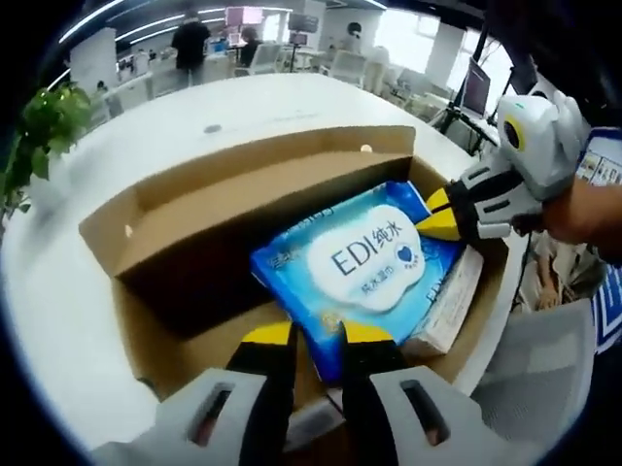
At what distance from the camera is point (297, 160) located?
0.28m

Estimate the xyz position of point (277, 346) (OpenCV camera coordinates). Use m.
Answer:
(-0.018, 0.050, 0.078)

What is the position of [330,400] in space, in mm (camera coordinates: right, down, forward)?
(9, 118, 107)

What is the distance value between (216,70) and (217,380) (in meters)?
3.04

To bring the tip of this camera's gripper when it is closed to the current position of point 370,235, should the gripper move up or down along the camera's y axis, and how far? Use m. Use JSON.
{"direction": "up", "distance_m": 0.047}

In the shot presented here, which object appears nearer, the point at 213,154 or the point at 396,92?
the point at 213,154

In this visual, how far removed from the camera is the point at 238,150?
23.6 centimetres

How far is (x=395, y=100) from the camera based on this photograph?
137.98 inches

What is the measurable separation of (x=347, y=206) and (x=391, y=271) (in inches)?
2.49

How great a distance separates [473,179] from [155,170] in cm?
44.1

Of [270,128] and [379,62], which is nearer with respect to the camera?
[270,128]

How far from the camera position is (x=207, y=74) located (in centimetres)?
174.6

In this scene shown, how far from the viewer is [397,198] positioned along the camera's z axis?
0.630 feet

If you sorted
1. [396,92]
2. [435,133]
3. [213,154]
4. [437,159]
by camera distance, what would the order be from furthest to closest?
1. [396,92]
2. [435,133]
3. [437,159]
4. [213,154]

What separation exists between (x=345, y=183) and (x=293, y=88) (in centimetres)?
64.6

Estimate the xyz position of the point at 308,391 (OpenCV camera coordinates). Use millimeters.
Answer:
(-7, 118, 117)

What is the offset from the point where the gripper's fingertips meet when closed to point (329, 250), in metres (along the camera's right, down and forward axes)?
(0.011, -0.037, 0.020)

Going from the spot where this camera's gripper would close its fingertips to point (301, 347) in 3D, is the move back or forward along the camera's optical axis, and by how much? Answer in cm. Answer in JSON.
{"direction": "forward", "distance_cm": 2.2}

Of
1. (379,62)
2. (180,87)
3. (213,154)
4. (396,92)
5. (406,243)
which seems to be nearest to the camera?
(406,243)

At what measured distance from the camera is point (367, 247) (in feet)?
0.50

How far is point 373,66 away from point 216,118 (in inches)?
168.81

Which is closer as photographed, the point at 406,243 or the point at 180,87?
the point at 406,243

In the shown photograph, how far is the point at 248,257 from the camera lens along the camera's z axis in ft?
0.47

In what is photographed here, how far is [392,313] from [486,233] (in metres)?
0.10

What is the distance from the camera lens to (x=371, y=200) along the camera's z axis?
182mm

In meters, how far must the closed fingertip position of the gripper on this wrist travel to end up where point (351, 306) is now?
0.02

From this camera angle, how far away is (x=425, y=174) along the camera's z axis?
200 mm
